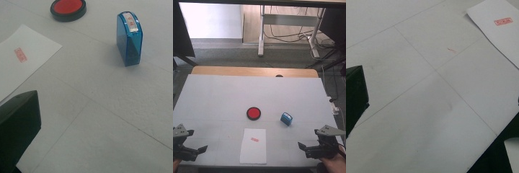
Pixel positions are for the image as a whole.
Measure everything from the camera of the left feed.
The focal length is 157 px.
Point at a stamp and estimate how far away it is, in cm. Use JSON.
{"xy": [129, 39], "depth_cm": 18.3}
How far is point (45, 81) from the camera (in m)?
0.222
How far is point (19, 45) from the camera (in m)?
0.267
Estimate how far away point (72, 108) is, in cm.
19.7
